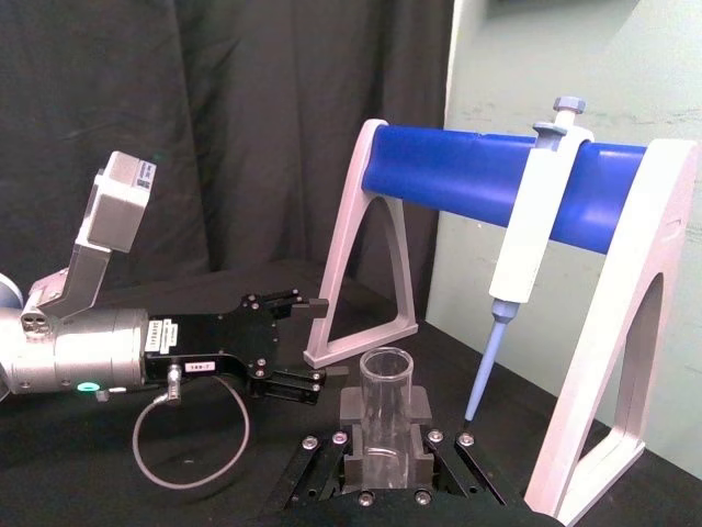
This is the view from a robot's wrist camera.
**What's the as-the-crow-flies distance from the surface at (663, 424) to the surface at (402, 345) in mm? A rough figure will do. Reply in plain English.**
It's about 475 millimetres.

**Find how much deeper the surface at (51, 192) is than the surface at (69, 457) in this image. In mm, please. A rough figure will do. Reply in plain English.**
The surface at (51, 192) sits 239 millimetres further back.

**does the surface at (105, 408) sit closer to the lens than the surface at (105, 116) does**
Yes.

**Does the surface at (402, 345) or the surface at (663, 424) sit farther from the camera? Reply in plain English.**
The surface at (663, 424), I'd say.

